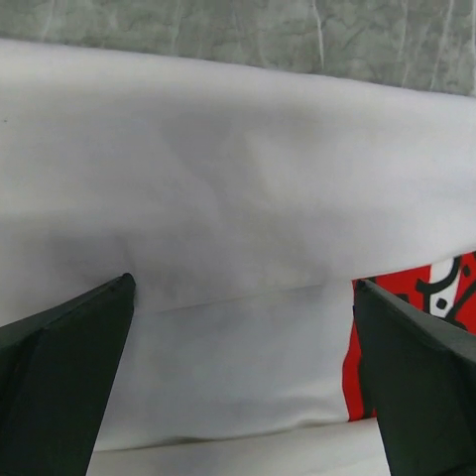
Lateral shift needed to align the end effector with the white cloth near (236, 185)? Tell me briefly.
Just about 0.1 inches left.
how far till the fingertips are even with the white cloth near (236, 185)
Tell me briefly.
The white cloth near (236, 185): 1.6 inches.
